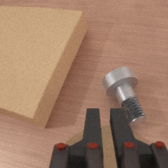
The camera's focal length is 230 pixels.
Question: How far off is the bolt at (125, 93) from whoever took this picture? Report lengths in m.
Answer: It's roughly 0.186 m from the lens.

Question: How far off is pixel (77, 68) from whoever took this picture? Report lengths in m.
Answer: It's roughly 0.235 m from the lens.

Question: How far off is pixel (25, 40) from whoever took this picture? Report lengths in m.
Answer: It's roughly 0.231 m from the lens.

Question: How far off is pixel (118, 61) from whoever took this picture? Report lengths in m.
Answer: It's roughly 0.229 m from the lens.

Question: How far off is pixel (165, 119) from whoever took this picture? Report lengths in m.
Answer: It's roughly 0.191 m from the lens.

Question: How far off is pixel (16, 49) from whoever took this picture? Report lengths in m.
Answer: It's roughly 0.227 m from the lens.

